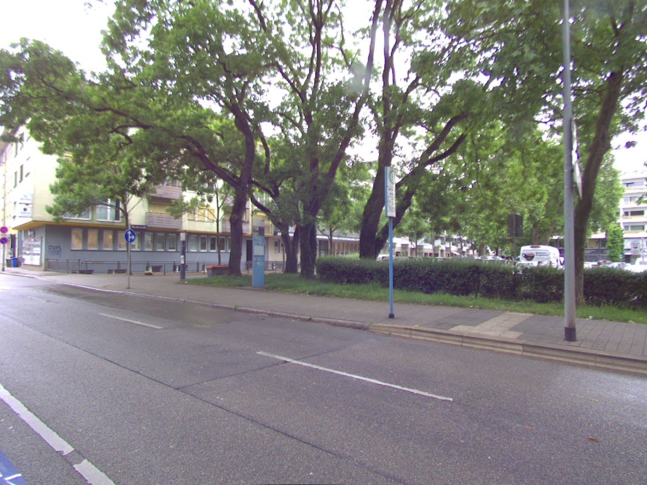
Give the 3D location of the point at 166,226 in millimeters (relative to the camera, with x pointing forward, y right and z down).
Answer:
(37716, -14973, -1521)

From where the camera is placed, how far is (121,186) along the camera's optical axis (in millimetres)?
23589

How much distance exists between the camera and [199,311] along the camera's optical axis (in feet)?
37.4

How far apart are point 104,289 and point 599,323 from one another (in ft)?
60.3

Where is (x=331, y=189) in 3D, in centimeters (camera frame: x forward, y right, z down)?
(1818, 36, -233)

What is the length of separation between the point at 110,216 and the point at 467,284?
3122 cm

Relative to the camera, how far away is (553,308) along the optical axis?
34.5 feet

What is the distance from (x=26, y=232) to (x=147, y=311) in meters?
35.4

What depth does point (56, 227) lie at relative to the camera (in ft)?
103

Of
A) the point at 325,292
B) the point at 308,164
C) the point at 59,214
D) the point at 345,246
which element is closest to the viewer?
the point at 325,292

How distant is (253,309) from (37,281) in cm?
1773

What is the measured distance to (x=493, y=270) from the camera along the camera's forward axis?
13.4 m

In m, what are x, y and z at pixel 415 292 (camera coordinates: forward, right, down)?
(13.58, 3.05, 1.62)

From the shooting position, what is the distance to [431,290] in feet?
47.9

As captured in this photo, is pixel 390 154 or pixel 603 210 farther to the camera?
pixel 603 210

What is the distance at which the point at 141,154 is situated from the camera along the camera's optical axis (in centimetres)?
2454

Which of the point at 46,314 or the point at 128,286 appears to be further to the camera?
the point at 128,286

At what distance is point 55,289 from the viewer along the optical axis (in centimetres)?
1765

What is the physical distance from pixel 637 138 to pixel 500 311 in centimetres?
1162

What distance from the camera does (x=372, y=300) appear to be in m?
12.7

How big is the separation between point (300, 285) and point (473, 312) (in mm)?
7231

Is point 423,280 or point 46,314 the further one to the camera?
point 423,280

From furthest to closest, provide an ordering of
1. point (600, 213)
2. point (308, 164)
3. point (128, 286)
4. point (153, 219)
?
point (600, 213) > point (153, 219) > point (308, 164) > point (128, 286)
